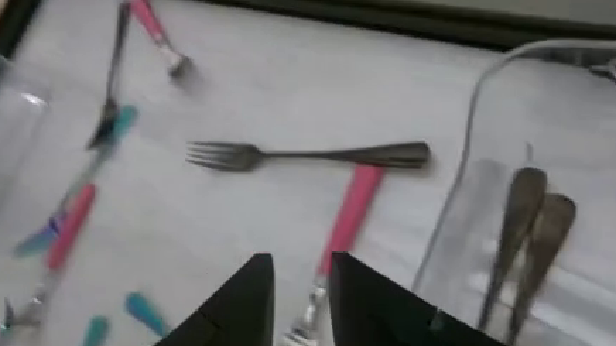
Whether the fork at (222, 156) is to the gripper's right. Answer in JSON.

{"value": false}

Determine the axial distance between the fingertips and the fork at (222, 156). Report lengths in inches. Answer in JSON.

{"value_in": 11.7}

